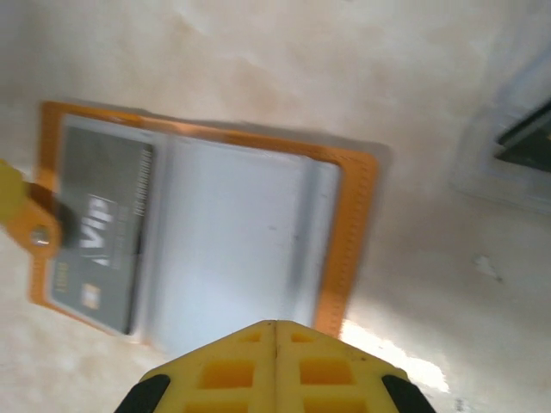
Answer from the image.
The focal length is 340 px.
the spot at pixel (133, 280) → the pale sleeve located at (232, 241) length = 0.05 meters
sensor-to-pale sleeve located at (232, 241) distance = 0.13 meters
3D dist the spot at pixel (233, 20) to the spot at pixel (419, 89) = 0.08 meters
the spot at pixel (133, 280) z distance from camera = 0.15 meters
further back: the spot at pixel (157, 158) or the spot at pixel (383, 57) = the spot at pixel (157, 158)
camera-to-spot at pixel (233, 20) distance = 0.13 meters
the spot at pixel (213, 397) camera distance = 0.06 meters
